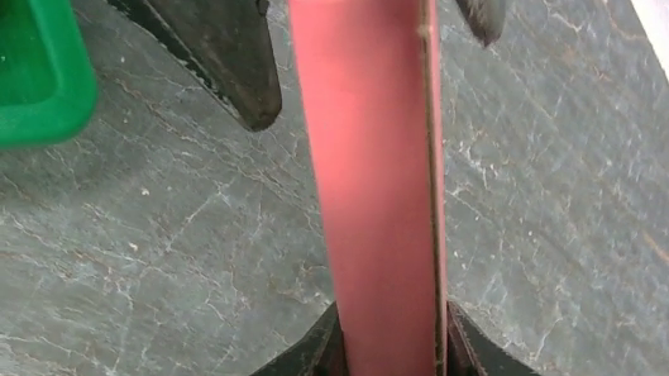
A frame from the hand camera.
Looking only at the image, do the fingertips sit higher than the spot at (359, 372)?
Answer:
yes
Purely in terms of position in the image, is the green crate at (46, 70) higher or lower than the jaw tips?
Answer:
higher
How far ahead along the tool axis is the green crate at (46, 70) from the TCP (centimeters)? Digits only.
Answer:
7.4
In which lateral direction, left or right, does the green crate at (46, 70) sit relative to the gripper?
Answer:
left
